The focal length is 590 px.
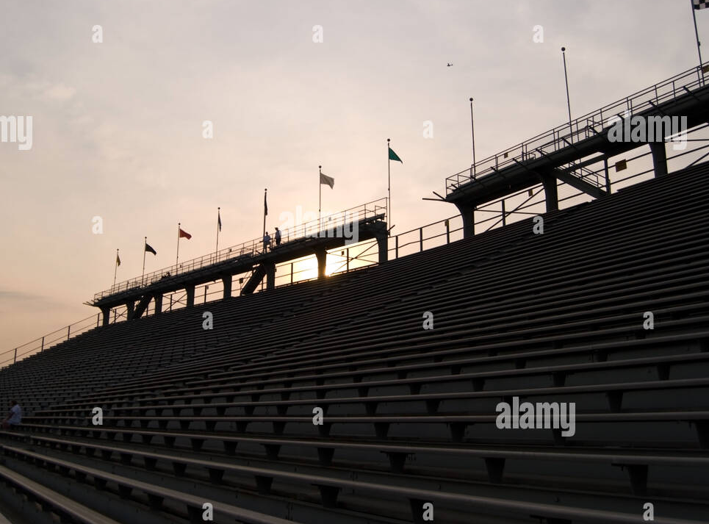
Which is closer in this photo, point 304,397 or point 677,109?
point 304,397

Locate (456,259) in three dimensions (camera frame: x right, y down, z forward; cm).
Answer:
(210, -6, 1228)

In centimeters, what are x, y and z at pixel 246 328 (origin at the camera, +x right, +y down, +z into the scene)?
(-268, 164, 1441)

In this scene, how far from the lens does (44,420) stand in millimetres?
11059

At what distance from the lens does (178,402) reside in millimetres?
8734

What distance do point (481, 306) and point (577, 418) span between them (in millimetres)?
4280

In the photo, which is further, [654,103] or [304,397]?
[654,103]

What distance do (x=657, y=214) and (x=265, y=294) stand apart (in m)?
12.2

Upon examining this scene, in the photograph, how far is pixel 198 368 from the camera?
1115cm

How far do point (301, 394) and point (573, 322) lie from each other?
3286 mm

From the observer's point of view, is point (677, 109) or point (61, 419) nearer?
point (61, 419)

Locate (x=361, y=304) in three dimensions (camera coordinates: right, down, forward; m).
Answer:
(0.12, 0.85, 11.76)

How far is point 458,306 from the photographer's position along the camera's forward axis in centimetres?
844

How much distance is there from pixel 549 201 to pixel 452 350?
10.8 metres

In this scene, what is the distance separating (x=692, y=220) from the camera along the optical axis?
8.00 m

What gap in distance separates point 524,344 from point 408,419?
159cm

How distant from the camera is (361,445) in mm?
4445

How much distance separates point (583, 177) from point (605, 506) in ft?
44.3

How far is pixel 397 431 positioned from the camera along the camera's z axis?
515cm

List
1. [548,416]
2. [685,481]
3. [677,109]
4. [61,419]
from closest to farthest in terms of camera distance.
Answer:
[685,481]
[548,416]
[61,419]
[677,109]

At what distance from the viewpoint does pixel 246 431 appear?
668 centimetres

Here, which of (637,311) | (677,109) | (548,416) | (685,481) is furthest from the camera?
(677,109)

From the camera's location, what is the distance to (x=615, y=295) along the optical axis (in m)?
6.19
